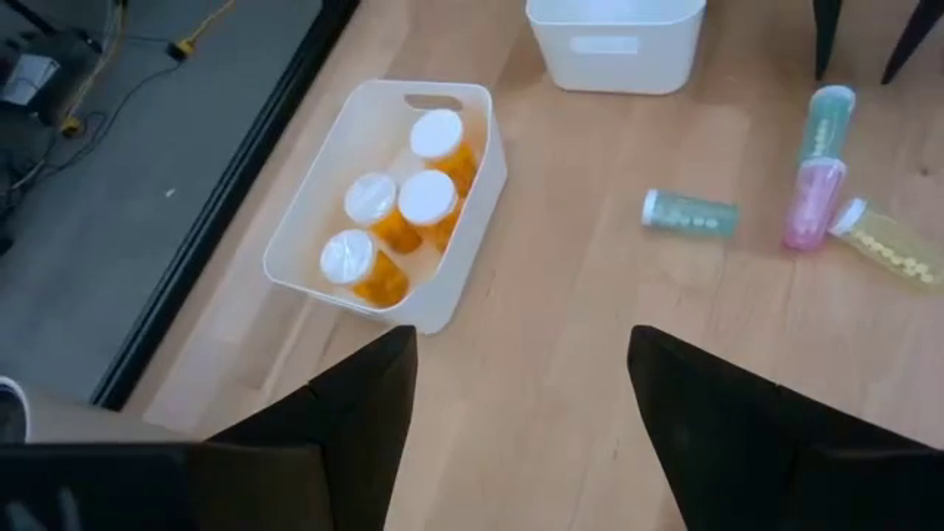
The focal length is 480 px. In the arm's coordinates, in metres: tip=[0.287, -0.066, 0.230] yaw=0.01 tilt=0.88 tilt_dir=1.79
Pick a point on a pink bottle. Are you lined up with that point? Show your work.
Pink bottle: pixel (820, 176)
Spot straight below the gripper: (584, 471)
Error right in the picture: about 0.184 m
Error up in the picture: about 0.178 m
Picture right, in the arm's axes = (cos(yaw), sin(yaw)) = (cos(0.01), sin(0.01)) = (1.000, 0.010)
Picture up, in the arm's axes = (-sin(yaw), cos(yaw)) = (-0.010, 1.000)
Move = error right * picture right + error up * picture up = 0.184 * (1.000, 0.010) + 0.178 * (-0.010, 1.000) = (0.182, 0.180) m
Target = tip + move = (0.287, -0.066) + (0.182, 0.180) = (0.469, 0.114) m
Distance to move = sqrt(0.182^2 + 0.180^2) = 0.256 m
Lined up (within 0.02 m)? 0.256 >= 0.02, so no
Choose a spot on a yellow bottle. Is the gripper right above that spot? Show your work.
Yellow bottle: pixel (372, 211)
Spot straight below the gripper: (584, 471)
Error right in the picture: about -0.139 m
Error up in the picture: about 0.186 m
Picture right, in the arm's axes = (cos(yaw), sin(yaw)) = (cos(0.01), sin(0.01)) = (1.000, 0.010)
Picture up, in the arm's axes = (-sin(yaw), cos(yaw)) = (-0.010, 1.000)
Move = error right * picture right + error up * picture up = -0.139 * (1.000, 0.010) + 0.186 * (-0.010, 1.000) = (-0.141, 0.185) m
Target = tip + move = (0.287, -0.066) + (-0.141, 0.185) = (0.146, 0.119) m
Distance to move = sqrt((-0.141)^2 + 0.185^2) = 0.233 m
Lined up (within 0.02 m)? 0.233 >= 0.02, so no
